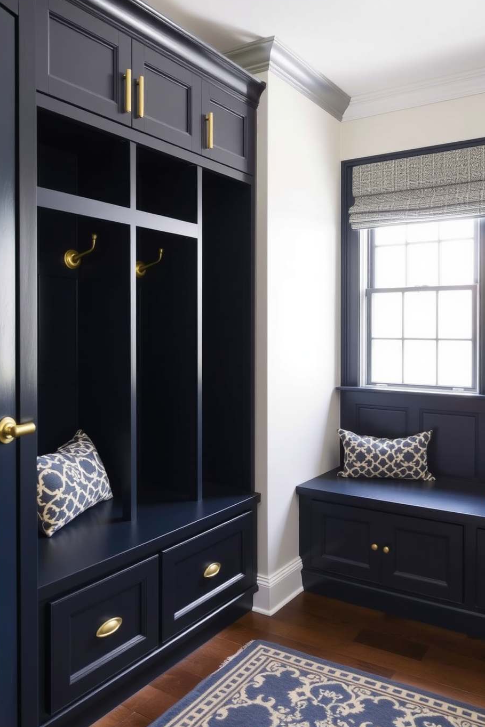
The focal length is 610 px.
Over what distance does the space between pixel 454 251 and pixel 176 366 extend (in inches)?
68.2

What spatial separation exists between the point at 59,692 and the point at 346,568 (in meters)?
1.62

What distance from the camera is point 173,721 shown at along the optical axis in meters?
2.12

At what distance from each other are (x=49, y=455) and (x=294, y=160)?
6.20 ft

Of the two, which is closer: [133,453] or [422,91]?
[133,453]

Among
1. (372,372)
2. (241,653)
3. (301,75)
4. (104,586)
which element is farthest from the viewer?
(372,372)

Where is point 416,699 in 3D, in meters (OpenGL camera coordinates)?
(0.65, -1.25, -2.28)

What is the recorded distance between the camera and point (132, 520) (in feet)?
7.88

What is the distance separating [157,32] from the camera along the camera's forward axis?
234cm

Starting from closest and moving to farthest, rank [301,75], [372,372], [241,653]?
[241,653]
[301,75]
[372,372]

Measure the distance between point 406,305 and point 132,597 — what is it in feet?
7.41

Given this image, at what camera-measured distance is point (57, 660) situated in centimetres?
191

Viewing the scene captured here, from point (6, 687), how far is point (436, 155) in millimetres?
3122

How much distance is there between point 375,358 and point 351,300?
14.9 inches

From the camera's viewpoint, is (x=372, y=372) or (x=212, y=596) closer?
(x=212, y=596)

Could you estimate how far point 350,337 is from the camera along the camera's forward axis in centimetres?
369

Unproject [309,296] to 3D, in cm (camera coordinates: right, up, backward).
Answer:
(36, 36, -332)

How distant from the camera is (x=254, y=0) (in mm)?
2479

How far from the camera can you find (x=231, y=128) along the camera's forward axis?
2.80 m

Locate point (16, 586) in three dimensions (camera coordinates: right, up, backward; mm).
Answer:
(-642, -633, -1743)

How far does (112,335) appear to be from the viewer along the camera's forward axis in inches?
96.5

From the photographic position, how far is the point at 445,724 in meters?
2.14

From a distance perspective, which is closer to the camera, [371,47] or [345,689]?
[345,689]
